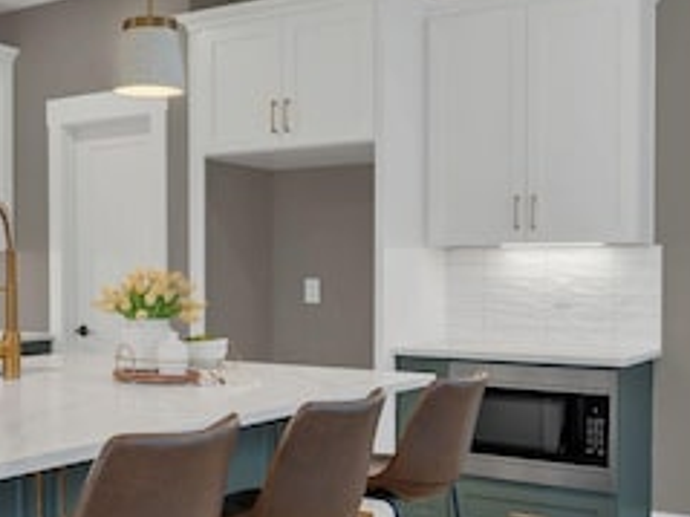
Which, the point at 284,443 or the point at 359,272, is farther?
the point at 359,272

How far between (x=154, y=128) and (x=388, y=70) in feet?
4.28

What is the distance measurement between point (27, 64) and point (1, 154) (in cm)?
54

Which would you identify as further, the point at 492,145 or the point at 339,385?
the point at 492,145

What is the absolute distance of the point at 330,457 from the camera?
2477mm

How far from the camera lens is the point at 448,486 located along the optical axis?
315 cm

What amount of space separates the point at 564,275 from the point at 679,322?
1.76ft

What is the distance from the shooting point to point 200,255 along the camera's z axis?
208 inches

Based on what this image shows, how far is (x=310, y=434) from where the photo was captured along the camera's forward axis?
94.6 inches

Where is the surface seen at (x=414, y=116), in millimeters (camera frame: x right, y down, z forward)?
(298, -642, 5060)

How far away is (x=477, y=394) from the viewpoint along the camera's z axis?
313 cm

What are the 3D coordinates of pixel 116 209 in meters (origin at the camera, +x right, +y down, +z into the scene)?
(-1.22, -0.26, 5.63)

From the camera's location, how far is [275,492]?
2.41 meters

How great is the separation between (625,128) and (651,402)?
1196 mm

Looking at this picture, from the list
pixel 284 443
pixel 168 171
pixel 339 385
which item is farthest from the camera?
pixel 168 171

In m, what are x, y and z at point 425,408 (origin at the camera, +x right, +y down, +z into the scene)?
(0.21, 0.41, 3.00)

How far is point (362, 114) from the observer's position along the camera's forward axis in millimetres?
4836

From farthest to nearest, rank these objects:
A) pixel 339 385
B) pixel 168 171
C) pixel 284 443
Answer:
pixel 168 171 → pixel 339 385 → pixel 284 443

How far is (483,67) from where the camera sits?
5.01 m

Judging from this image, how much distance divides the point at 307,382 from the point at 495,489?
1.80 metres

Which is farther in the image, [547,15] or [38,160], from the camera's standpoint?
[38,160]

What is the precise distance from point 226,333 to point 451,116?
1.54 m

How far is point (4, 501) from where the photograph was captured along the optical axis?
221 cm
